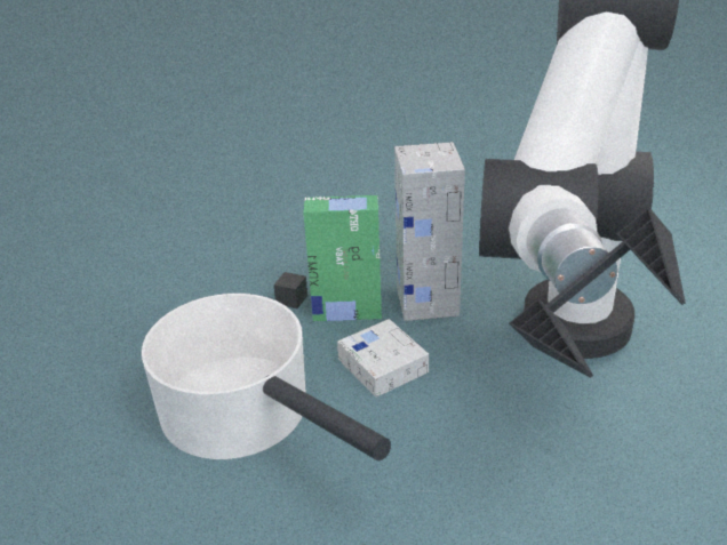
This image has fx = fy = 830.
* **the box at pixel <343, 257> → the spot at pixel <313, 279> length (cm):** 4.9
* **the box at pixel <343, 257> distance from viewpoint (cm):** 102.0
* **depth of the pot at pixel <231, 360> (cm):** 101.1
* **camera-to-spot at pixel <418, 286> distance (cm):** 104.0
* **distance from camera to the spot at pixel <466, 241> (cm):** 122.0
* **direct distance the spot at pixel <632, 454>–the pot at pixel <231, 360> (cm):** 47.1
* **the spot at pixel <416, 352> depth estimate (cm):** 97.0
